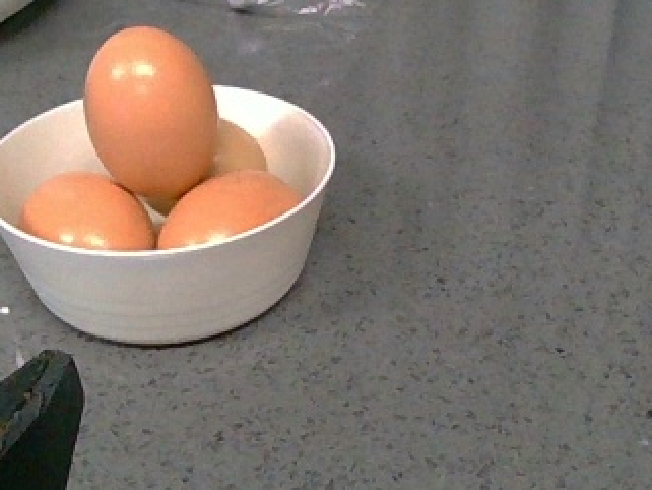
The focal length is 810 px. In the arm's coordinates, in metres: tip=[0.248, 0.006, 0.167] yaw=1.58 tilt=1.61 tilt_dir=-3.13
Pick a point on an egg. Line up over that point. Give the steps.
Egg: pixel (151, 114)
Spot straight below the gripper: below the image
Gap right in the image: about -0.064 m
Gap up in the image: about 0.156 m
Image right, in the arm's axes = (cos(yaw), sin(yaw)) = (cos(1.58), sin(1.58)) = (-0.009, 1.000)
Image up, in the arm's axes = (-sin(yaw), cos(yaw)) = (-1.000, -0.009)
Move = gap right * image right + gap up * image up = -0.064 * (-0.009, 1.000) + 0.156 * (-1.000, -0.009) = (-0.155, -0.065) m
Target = tip + move = (0.248, 0.006) + (-0.155, -0.065) = (0.093, -0.059) m
Length of the move = sqrt((-0.155)^2 + (-0.065)^2) = 0.168 m
Lined up before moving (within 0.02 m)? 0.168 >= 0.02, so no
